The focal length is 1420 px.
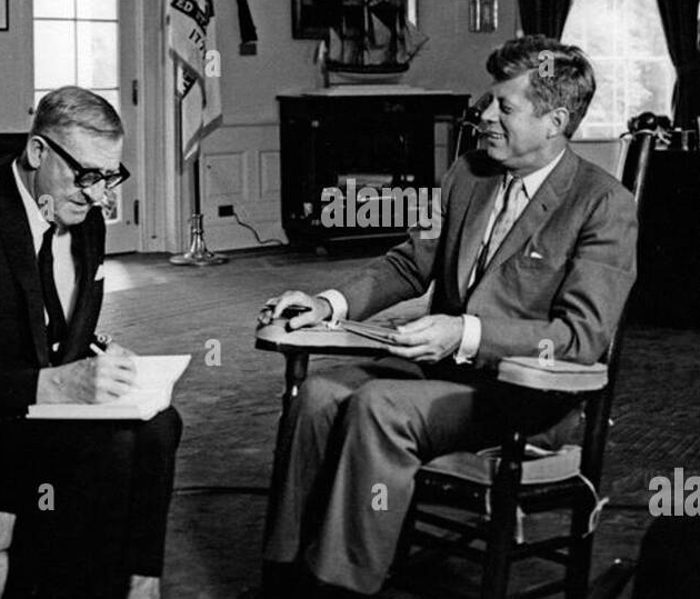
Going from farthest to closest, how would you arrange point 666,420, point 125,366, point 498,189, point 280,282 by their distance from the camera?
point 280,282 > point 666,420 > point 498,189 > point 125,366

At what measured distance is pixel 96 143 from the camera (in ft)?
9.53

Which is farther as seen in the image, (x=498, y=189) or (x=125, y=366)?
(x=498, y=189)

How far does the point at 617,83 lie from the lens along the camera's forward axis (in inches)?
429

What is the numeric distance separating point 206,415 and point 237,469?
2.51 feet

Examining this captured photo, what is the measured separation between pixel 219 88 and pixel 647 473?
581cm

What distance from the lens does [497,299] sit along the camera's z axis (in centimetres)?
318

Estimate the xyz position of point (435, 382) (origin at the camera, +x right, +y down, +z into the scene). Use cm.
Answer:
(18, 17, 296)

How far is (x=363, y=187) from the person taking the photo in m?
10.1

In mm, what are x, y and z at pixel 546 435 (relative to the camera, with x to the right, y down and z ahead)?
(438, 302, 3176)

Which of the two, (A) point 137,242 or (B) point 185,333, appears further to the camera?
(A) point 137,242

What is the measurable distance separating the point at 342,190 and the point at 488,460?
7136mm

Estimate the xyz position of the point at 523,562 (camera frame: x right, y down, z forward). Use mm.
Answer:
(454, 687, 3728)

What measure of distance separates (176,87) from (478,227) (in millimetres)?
6705

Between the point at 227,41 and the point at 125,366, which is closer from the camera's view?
the point at 125,366

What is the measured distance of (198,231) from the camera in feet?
31.4

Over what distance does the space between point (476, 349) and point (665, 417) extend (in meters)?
2.50

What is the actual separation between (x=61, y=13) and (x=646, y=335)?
468 centimetres

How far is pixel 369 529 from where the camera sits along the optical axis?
275 cm

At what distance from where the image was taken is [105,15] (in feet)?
31.9

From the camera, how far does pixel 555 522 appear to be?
160 inches

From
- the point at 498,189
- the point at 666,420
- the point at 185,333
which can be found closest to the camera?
the point at 498,189

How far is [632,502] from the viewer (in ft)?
13.7
